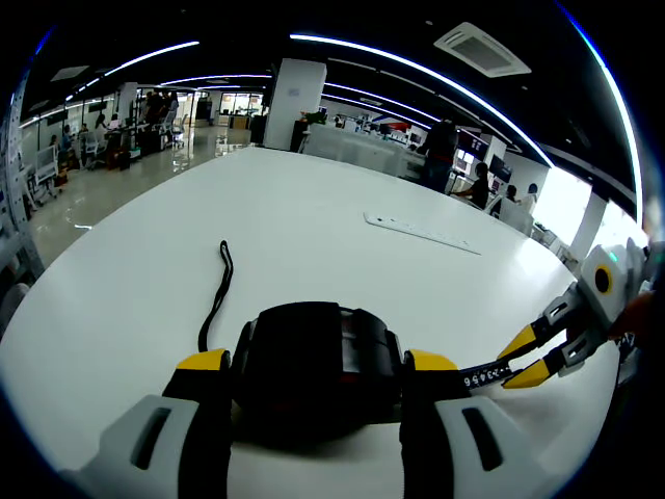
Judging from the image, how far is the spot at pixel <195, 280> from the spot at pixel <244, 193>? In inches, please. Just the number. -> 9.7
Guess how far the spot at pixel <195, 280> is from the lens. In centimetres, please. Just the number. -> 19.1
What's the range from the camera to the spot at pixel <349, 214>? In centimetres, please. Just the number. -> 41.0
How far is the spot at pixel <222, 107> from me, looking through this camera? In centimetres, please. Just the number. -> 451.9
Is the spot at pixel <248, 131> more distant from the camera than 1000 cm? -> no
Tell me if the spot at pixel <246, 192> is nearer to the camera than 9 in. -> no
